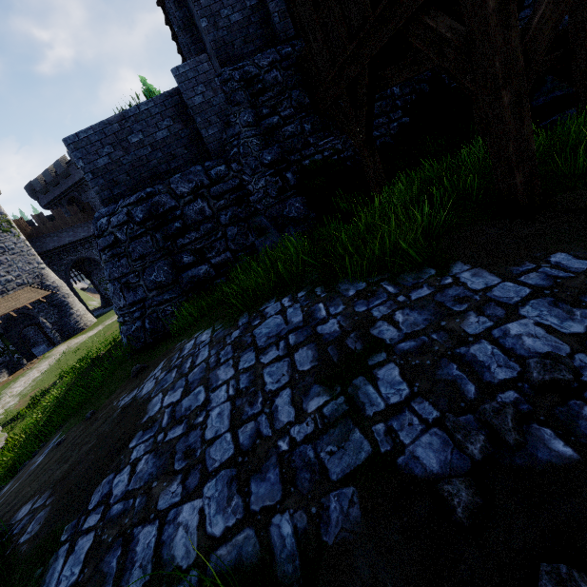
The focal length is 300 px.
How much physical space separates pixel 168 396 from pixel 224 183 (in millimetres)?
6163

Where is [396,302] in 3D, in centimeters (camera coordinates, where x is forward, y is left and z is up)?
(303, -102, -9)

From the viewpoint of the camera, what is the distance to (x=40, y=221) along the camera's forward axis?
105ft

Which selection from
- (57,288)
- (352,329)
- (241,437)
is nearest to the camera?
(241,437)

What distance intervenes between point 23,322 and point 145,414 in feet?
106

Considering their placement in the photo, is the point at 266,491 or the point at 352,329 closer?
the point at 266,491

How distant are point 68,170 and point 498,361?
148 ft

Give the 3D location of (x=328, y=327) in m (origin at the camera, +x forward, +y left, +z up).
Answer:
(3.17, -0.37, -0.36)

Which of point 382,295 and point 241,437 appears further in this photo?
point 382,295

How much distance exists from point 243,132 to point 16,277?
1183 inches

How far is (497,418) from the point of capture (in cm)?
176

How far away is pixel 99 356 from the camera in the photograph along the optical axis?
13.7 m

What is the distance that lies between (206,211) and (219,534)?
24.3ft

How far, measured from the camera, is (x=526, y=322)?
89.0 inches

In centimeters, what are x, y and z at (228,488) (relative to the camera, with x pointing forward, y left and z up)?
(225, 48, -145)

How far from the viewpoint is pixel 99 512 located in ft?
8.54

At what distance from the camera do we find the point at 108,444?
3.54m

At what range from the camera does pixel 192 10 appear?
29.2 ft

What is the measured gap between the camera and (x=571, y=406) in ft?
5.64

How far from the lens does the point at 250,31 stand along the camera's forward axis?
337 inches

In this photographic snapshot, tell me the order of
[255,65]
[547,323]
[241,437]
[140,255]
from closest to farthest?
[547,323] → [241,437] → [140,255] → [255,65]

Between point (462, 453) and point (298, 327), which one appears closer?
point (462, 453)

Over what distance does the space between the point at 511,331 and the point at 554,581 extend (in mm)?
1444
